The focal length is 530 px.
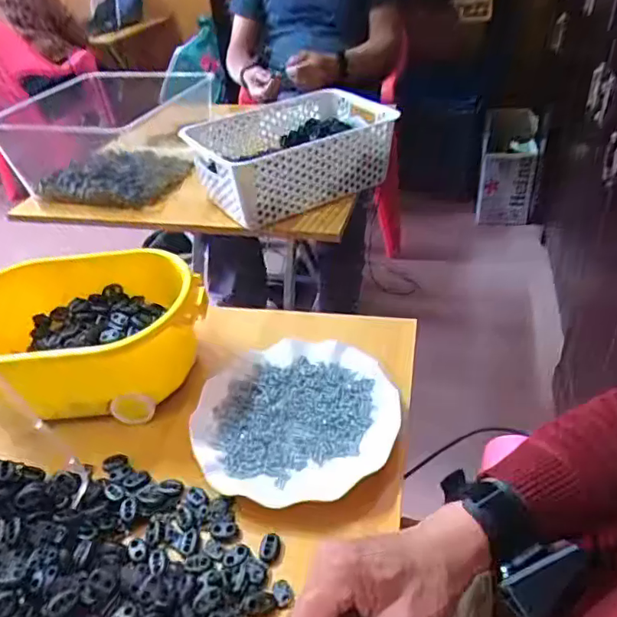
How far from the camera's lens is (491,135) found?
1685mm

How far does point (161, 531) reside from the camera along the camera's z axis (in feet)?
1.38

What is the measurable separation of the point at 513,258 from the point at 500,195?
22.2cm

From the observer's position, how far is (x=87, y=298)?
594 millimetres

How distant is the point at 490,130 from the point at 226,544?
1.62 metres

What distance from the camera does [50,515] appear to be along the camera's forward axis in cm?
41.4

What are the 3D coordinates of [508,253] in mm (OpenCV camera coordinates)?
(623, -173, 1657)

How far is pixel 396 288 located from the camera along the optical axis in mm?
1541

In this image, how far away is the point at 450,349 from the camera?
1305mm

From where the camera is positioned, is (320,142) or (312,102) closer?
(320,142)

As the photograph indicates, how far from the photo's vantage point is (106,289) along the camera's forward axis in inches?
22.99

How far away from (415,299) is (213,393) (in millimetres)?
1142

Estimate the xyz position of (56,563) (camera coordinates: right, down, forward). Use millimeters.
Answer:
(-183, 185, 386)

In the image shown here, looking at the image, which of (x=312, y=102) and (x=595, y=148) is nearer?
(x=312, y=102)

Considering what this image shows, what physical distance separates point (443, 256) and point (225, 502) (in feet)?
4.74

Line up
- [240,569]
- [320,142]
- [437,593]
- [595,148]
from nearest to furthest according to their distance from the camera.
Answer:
[437,593] → [240,569] → [320,142] → [595,148]

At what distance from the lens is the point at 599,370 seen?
100.4 centimetres

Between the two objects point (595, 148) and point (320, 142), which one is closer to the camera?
point (320, 142)

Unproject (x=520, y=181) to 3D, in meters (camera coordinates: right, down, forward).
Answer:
(0.675, -0.403, 1.691)

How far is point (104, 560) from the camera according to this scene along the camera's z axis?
0.40 metres

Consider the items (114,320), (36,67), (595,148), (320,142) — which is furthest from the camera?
(36,67)

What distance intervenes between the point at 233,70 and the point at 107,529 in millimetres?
1373

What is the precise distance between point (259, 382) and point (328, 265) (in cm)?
89.9
